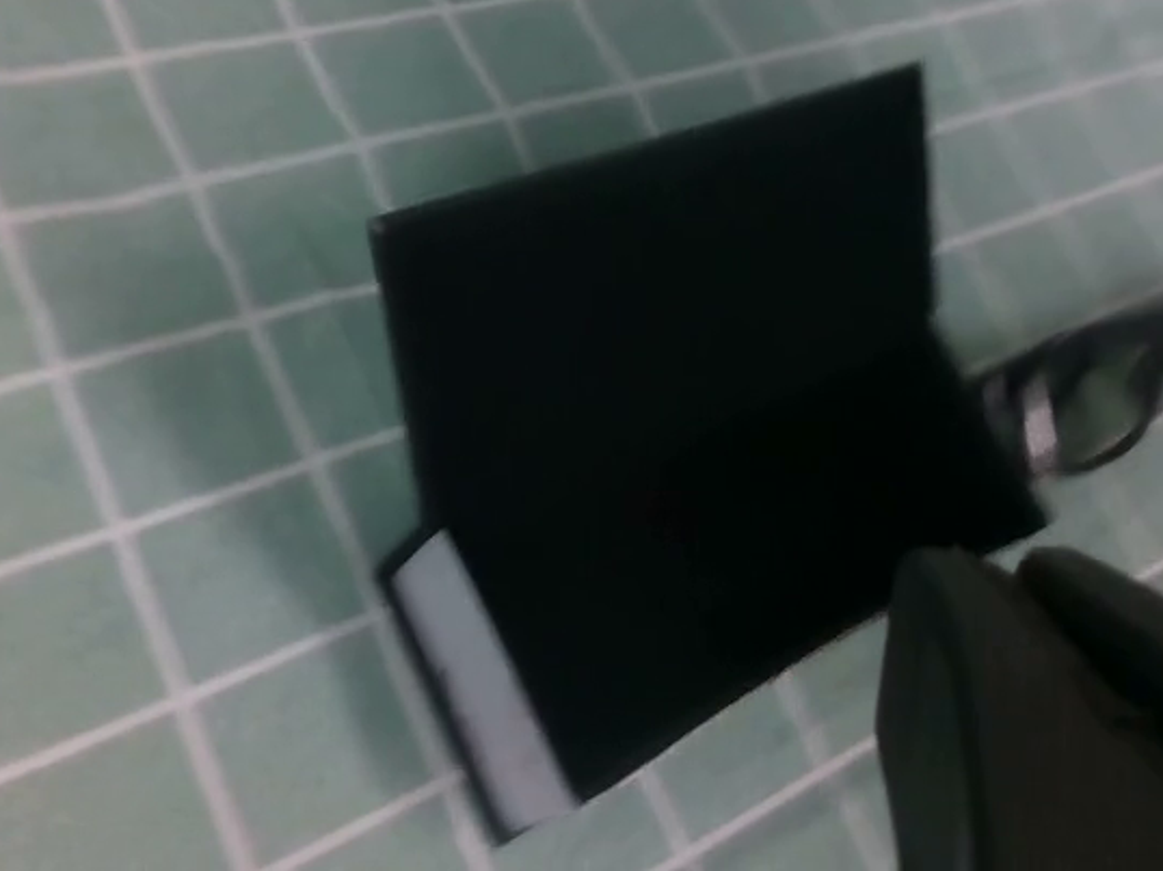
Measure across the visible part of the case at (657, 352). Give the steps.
Physical size ≈ 12.2 cm
Opposite edges: (602, 157), (753, 687)
Size in the image = √((753 − 602)² + (687 − 157)²) = 551 px
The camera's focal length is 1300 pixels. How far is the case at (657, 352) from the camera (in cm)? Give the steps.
Distance from the camera = focal length × physical size ÷ size in the image = 1300 × 12.2 ÷ 551 = 28.8 cm
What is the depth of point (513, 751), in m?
0.272
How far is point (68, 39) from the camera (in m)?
0.338
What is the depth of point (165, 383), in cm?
30.6
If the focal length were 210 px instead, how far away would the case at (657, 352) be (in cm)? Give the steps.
Distance from the camera = focal length × physical size ÷ size in the image = 210 × 12.2 ÷ 551 = 4.6 cm
